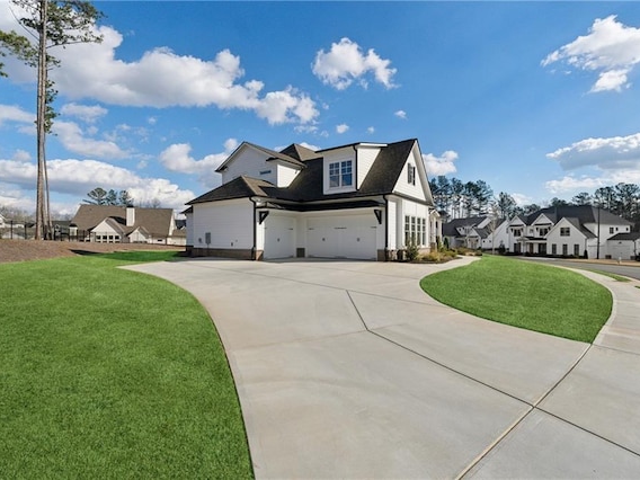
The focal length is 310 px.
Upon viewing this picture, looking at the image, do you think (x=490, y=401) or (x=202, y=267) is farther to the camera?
(x=202, y=267)

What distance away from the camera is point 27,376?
11.4 ft

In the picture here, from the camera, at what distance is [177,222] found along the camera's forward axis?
2856 inches

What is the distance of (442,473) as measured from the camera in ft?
7.58

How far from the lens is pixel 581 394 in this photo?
353 cm

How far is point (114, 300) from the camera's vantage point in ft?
22.4

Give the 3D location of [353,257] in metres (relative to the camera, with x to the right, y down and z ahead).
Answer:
(1.98, 1.03, 18.42)

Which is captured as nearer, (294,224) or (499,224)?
(294,224)

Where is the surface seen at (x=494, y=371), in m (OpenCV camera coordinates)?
(2.31, 1.74, 4.10)

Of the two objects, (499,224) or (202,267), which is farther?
(499,224)

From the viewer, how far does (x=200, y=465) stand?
7.49 ft

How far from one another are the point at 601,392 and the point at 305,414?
136 inches

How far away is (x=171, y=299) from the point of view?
23.7 feet

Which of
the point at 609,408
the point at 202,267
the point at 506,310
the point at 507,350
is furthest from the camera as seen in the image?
the point at 202,267

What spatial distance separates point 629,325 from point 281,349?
7.30 metres

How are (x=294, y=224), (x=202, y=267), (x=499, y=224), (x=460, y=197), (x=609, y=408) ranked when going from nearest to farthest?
(x=609, y=408)
(x=202, y=267)
(x=294, y=224)
(x=499, y=224)
(x=460, y=197)

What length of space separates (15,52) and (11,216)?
219 feet

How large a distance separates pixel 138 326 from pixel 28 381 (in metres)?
1.91

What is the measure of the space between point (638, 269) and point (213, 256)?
32.9 metres

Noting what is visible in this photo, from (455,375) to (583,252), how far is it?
186 ft

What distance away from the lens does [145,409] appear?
2.94 metres

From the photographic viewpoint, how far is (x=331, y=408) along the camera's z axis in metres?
3.18

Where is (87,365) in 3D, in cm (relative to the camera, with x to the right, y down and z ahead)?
(-284, 153, 377)
